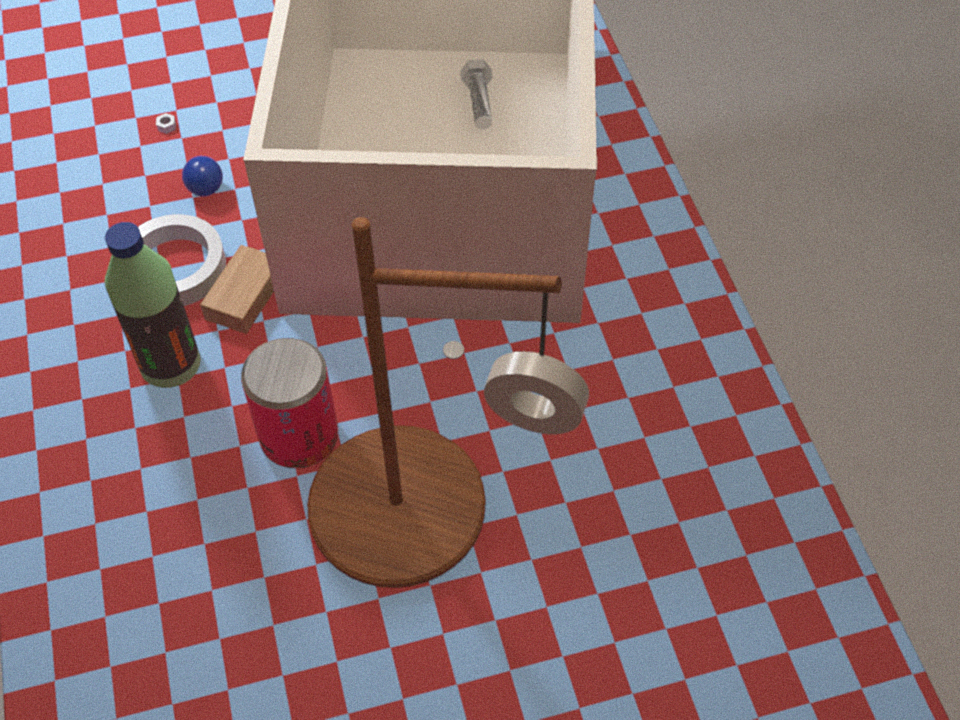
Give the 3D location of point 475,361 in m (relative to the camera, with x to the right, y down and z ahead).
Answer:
(-0.004, 0.001, 1.201)

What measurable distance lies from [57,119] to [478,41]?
485mm

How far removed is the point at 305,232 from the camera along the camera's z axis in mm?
1129

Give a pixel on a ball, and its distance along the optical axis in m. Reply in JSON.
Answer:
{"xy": [202, 176], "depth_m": 1.291}

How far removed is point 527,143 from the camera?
53.61 inches

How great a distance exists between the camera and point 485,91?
1377 mm

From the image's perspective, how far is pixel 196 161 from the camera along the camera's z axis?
1.295 metres

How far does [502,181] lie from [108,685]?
0.534 m

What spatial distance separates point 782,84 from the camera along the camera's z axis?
2.491 metres

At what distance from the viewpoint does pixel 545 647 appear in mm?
1036

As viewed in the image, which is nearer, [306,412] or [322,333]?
[306,412]

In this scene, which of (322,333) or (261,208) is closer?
(261,208)

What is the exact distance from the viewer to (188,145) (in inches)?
53.81

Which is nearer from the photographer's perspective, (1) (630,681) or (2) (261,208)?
(1) (630,681)

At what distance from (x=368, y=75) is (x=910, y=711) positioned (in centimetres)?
88.4

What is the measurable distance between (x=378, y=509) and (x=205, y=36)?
0.679 meters

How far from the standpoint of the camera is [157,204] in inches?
51.88

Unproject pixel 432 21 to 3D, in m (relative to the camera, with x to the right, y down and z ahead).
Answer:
(-0.054, -0.386, 1.412)
